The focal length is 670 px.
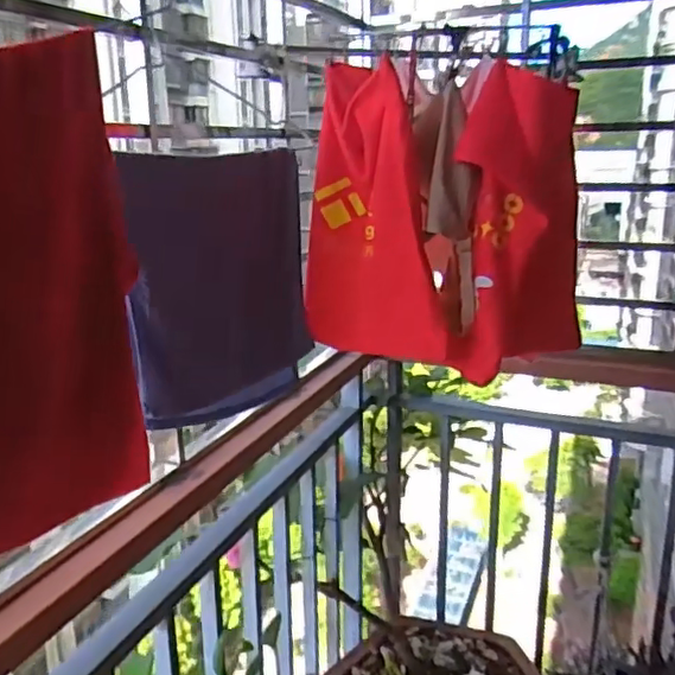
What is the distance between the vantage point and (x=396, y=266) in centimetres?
82.2

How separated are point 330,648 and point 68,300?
1180mm

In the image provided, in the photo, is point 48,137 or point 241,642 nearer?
point 48,137

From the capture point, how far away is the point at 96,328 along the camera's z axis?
2.036 ft

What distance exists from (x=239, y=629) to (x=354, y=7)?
46.26 inches

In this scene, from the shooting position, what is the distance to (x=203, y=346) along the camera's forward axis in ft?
2.894

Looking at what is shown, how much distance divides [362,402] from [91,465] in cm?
88.0

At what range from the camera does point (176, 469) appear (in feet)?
3.084

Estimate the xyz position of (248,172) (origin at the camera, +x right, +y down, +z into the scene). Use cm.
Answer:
(-11.4, -21.1, 85.1)

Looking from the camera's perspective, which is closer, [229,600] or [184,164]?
[184,164]

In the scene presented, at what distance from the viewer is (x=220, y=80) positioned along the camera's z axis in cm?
108.3

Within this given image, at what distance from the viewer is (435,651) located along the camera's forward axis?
148.0 cm

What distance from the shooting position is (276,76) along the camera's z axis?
1.090 meters

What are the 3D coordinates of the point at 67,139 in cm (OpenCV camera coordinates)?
(-23.4, -17.1, 56.8)

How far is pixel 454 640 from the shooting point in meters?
1.516

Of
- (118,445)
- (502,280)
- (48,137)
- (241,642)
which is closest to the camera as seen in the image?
(48,137)

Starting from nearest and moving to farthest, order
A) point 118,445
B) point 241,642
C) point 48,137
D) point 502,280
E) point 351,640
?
1. point 48,137
2. point 118,445
3. point 502,280
4. point 241,642
5. point 351,640

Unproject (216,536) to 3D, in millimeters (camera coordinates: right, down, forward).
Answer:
(-179, 295, 995)

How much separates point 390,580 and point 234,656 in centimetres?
55.7

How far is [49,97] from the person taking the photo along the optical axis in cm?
55.2

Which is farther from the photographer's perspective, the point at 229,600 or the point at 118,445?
the point at 229,600

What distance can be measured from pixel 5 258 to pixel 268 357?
406 mm

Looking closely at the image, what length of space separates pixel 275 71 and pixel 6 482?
777 millimetres
